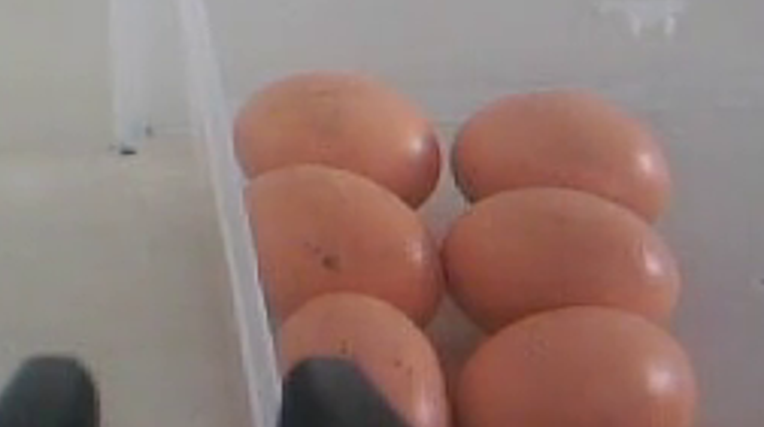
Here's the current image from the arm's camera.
Tell me the actual length of the egg at column 544, row 249. No need to be exact. Answer: ~5 cm.
How far away from the viewer does the egg at column 544, row 249 sit? No need to be exact. Answer: ~34 cm.
